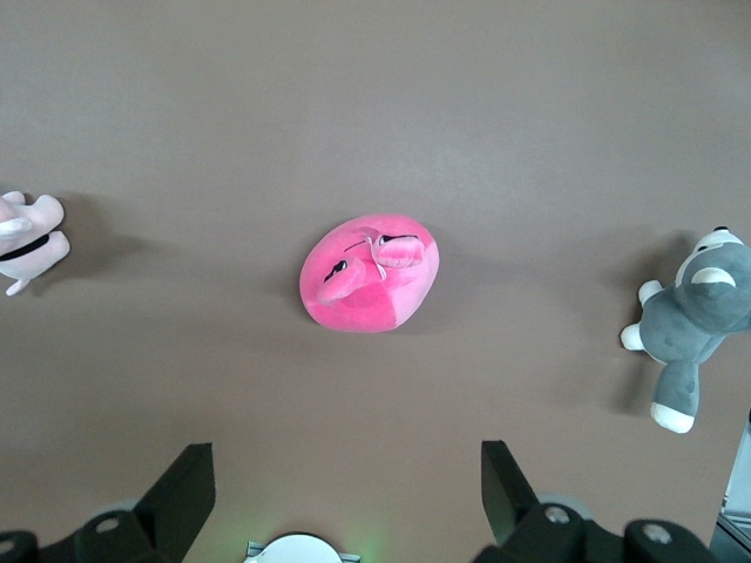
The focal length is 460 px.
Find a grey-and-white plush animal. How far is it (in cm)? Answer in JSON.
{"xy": [689, 316], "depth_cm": 59.9}
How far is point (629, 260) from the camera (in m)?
0.684
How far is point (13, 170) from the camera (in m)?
0.634
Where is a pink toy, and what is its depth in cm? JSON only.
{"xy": [369, 275], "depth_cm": 52.3}
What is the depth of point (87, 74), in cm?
61.7
